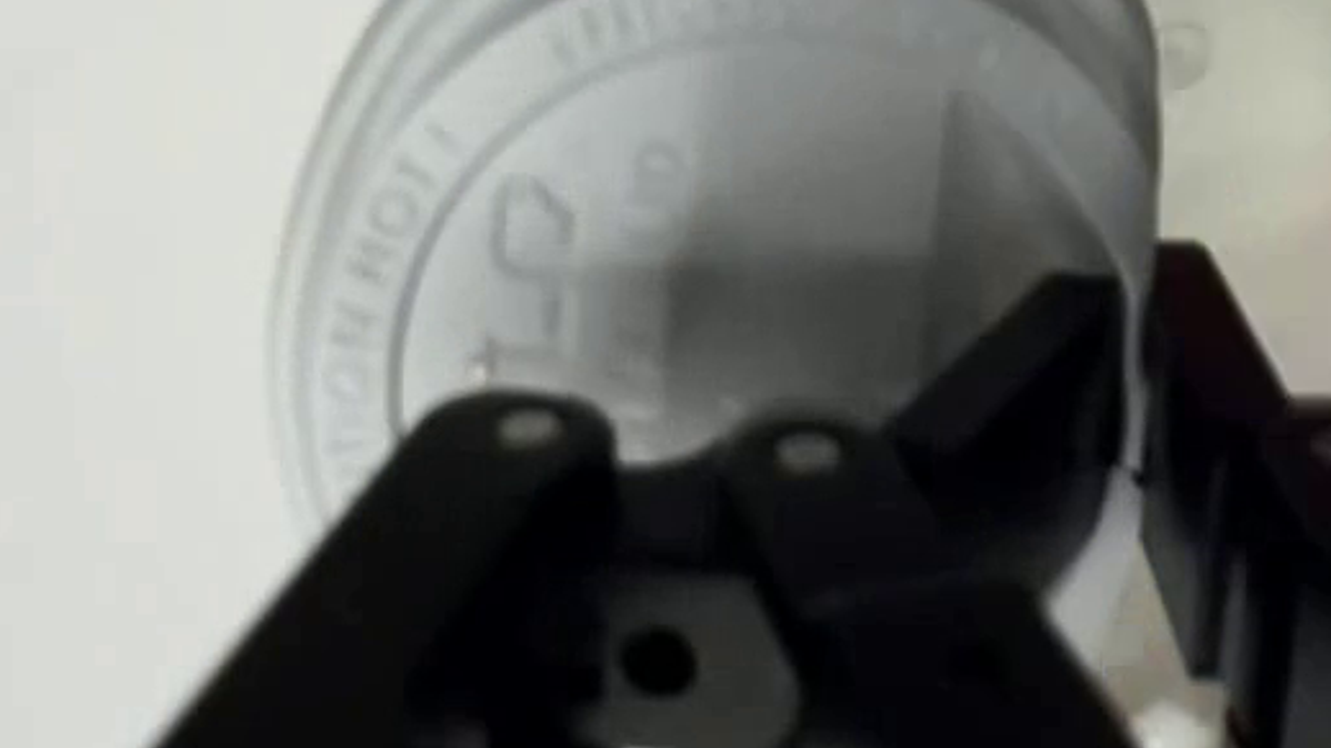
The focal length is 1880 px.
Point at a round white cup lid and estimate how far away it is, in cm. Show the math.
Position in the image: (733, 111)
Edges: (298, 213), (1151, 49)
Size in pixels = √((1151 - 298)² + (213 - 49)²) = 869 px
Real size ≈ 7.9 cm
Distance from the camera = focal length × real size / size in pixels = 1880 × 7.9 / 869 = 17.1 cm
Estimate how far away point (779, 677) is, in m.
0.117
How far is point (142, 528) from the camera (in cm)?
44.3
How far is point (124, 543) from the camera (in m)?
0.446
